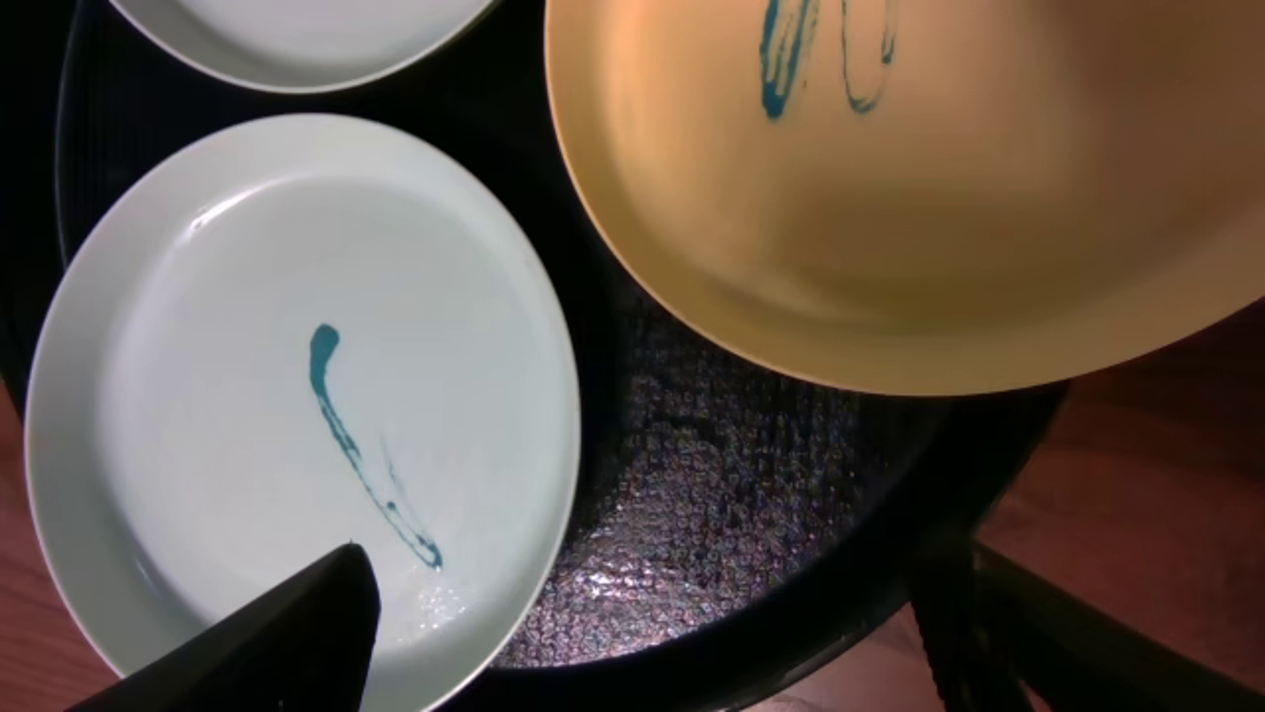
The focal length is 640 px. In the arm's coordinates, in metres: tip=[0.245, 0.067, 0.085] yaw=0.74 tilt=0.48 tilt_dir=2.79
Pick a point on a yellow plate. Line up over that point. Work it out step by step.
Yellow plate: pixel (924, 190)
Going straight down, the gripper lands at: (701, 473)
Gap right in the picture ≈ 0.055 m
Gap up in the picture ≈ 0.073 m
Picture right, in the arm's axes = (cos(yaw), sin(yaw)) = (cos(0.74), sin(0.74)) = (0.738, 0.674)
Picture up, in the arm's axes = (-sin(yaw), cos(yaw)) = (-0.674, 0.738)
Move = gap right × picture right + gap up × picture up = 0.055 × (0.738, 0.674) + 0.073 × (-0.674, 0.738) = (-0.009, 0.091) m
Goal = tip + move = (0.245, 0.067) + (-0.009, 0.091) = (0.236, 0.158) m
Distance to move = √((-0.009)² + 0.091²) = 0.091 m
Lined up already (within 0.02 m)? 0.091 ≥ 0.02, so no
